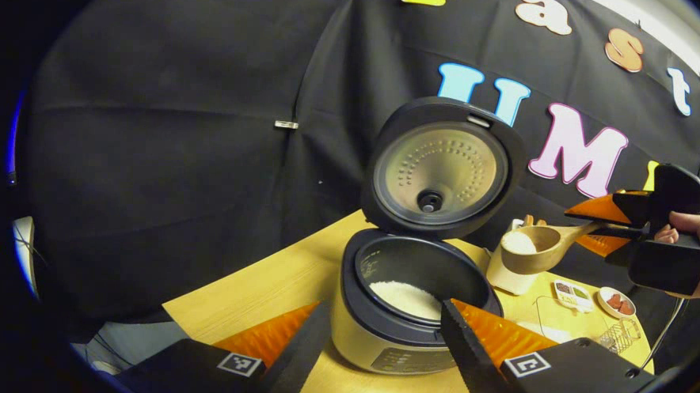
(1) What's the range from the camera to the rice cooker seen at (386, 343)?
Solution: 21.6 cm
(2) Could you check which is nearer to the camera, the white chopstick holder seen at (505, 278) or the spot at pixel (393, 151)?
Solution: The spot at pixel (393, 151)
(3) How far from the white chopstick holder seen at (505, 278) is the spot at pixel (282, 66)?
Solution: 103.4 cm
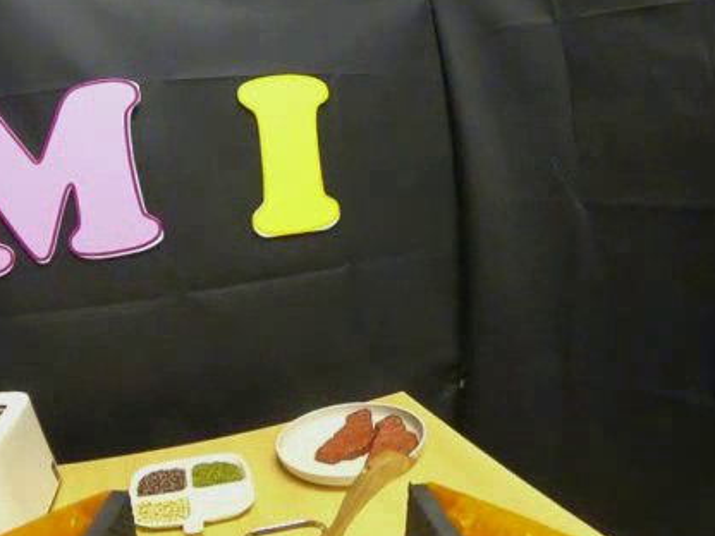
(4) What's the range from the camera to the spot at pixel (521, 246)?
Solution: 108.9 cm
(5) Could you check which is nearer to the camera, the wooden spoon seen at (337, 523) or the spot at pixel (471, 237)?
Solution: The wooden spoon seen at (337, 523)
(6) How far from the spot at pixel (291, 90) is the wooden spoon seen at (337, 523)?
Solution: 81.8 cm
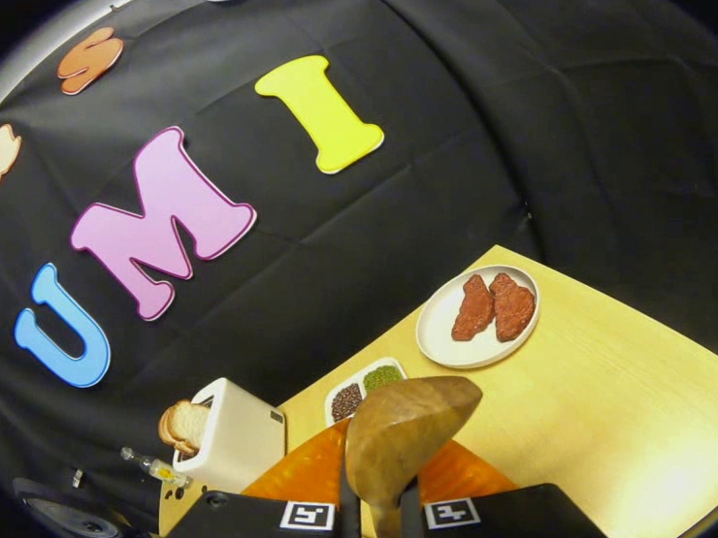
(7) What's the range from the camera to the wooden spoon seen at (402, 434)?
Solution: 7.4 cm
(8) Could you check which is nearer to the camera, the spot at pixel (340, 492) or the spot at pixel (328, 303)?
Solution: The spot at pixel (340, 492)
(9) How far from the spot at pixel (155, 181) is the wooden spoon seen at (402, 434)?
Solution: 64.9 cm
